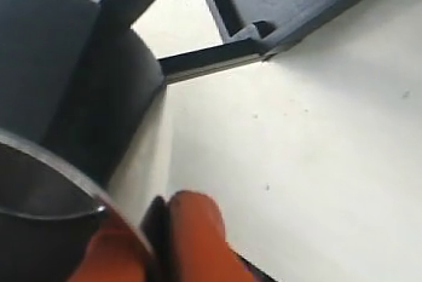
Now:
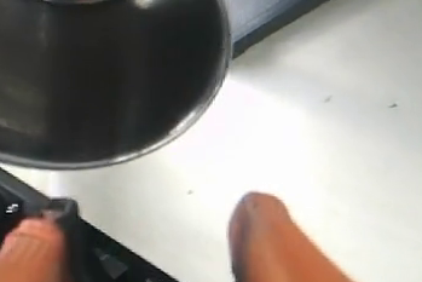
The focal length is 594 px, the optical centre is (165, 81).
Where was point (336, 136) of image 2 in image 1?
[418, 138]
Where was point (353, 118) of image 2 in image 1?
out of view
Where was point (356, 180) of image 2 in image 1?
out of view
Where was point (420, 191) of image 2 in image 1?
out of view
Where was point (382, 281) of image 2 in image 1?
out of view
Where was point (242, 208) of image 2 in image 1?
on the gripper
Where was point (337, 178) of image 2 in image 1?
out of view
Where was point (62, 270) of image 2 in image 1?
on the gripper
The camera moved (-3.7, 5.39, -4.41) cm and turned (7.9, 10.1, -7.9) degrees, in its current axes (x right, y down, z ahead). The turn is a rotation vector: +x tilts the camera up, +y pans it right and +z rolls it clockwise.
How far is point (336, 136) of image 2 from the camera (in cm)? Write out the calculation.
Match in image 1: (418, 138)
Lens distortion: small
With the camera's turn undone = (418, 138) rotated by (-7.9, -10.1, 7.9) degrees = (292, 243)
Shift in y = 243 - 136 = 107 px
Pixels from centre = 243 - 81 = 162 px
Depth = (focal length * move down - pixels from centre * move ahead) / shift = (594 * 5.39 - 162 * (-4.41)) / 107 = (3201.66 - (-714.42)) / 107 = 3916.08 / 107 = 36.6 cm
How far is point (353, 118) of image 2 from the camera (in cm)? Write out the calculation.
Match in image 1: out of view, so can't triangulate
Depth by eye ~ 35.5 cm
